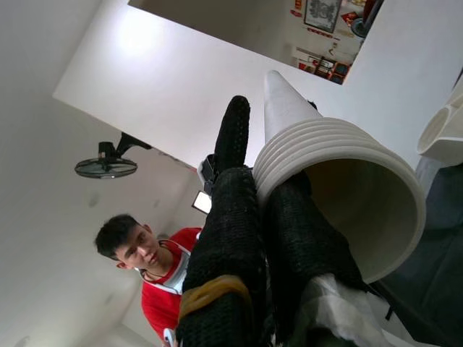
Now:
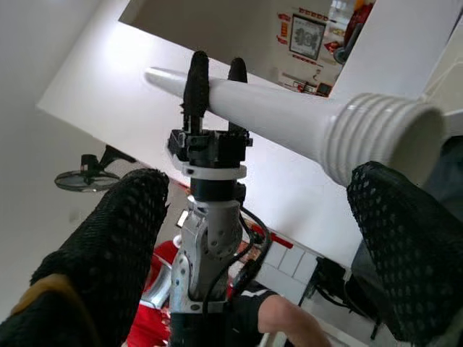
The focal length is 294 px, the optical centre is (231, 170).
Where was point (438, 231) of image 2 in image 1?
on the gripper
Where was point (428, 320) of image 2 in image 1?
on the gripper
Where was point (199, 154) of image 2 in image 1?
moved
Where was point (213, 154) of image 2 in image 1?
moved
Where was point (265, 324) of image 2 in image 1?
hidden
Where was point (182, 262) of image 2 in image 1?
moved
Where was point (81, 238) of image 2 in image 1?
on the gripper
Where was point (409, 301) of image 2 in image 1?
on the gripper
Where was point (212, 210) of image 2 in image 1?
moved
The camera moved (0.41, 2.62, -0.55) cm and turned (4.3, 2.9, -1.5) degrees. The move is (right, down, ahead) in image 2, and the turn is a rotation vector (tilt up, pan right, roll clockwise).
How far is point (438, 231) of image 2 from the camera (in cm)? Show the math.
Same point in image 1: it moves with the camera, so can't triangulate
Depth by eye ≈ 6.3 cm
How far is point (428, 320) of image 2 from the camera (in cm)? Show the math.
Same point in image 1: it moves with the camera, so can't triangulate
Depth by eye ≈ 6.3 cm
